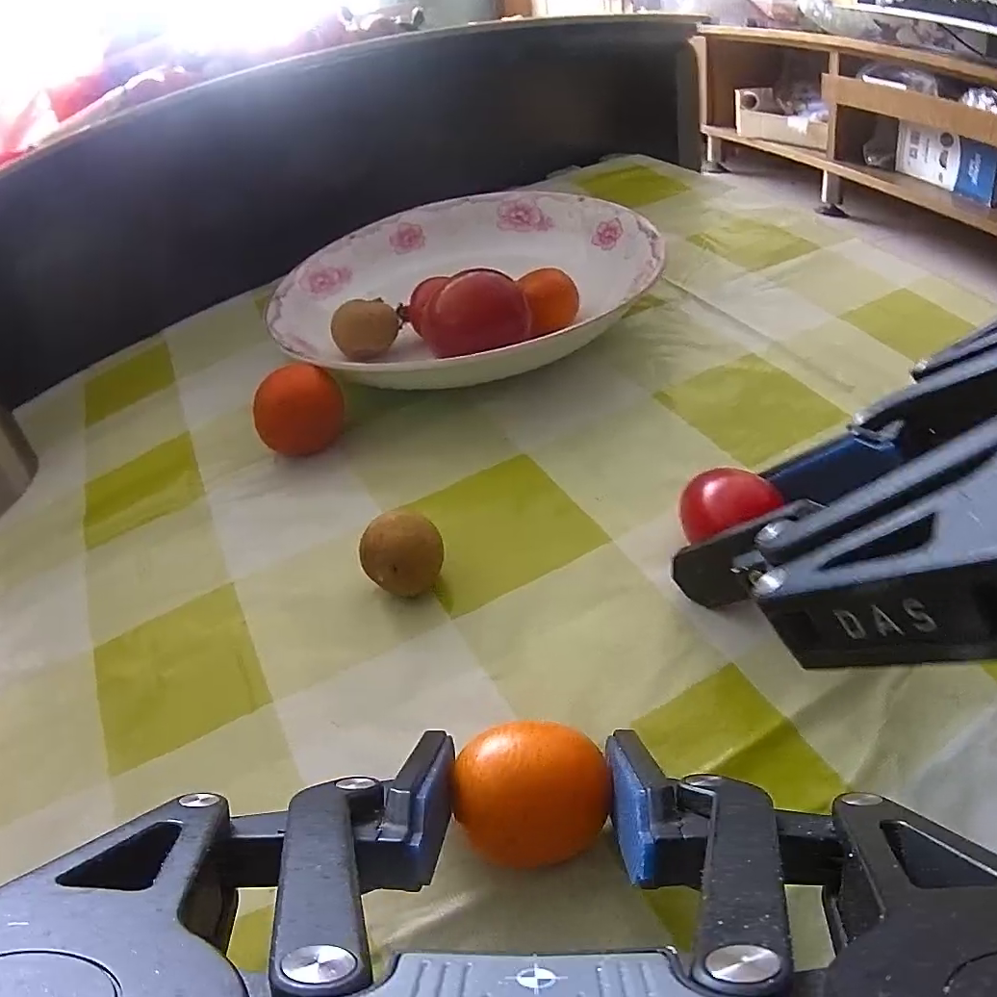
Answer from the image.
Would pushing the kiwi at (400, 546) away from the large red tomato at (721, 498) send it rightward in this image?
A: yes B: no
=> B
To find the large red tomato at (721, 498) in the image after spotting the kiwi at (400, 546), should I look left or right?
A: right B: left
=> A
